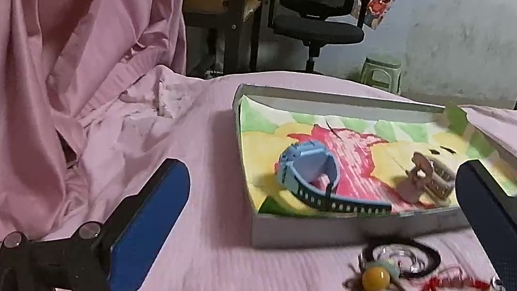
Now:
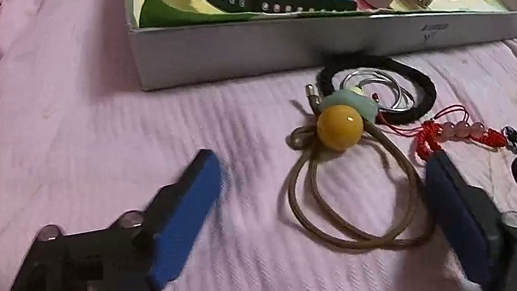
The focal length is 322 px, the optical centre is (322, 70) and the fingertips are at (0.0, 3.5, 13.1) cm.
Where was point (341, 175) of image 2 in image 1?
out of view
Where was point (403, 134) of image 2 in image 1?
[415, 285]
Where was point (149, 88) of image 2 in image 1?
[256, 246]
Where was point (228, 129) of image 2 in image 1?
[307, 276]
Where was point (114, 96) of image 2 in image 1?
[231, 248]
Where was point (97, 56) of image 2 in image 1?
[213, 218]
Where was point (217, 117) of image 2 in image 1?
[301, 269]
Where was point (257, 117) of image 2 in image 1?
[325, 271]
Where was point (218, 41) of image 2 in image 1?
[304, 227]
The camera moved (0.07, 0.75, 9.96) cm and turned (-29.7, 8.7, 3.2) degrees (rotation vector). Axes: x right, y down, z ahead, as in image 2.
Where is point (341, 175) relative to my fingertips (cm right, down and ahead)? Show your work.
Same point in image 1: out of view, so can't triangulate
Depth by eye ≈ 11.4 cm
Right of the camera ≈ 0.7 cm
Down from the camera ≈ 3.9 cm
Offset = (right, down, depth) - fingertips = (0.7, 3.9, 11.4) - (0.0, 3.5, 13.1) = (0.7, 0.4, -1.7) cm
Between the fingers? yes
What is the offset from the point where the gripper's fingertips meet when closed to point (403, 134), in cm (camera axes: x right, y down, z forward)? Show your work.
Same point in image 1: (415, 285)
Lens distortion: too large to triangulate
Depth by eye ≈ 13.7 cm
Right of the camera = (x - centre x) · depth / focal length = (403 - 322) · 13.7 / 322 = 3.4 cm
Down from the camera = (y - centre y) · depth / focal length = (134 - 70) · 13.7 / 322 = 2.7 cm
Offset = (right, down, depth) - fingertips = (3.4, 2.7, 13.7) - (0.0, 3.5, 13.1) = (3.4, -0.8, 0.6) cm
Between the fingers? maybe
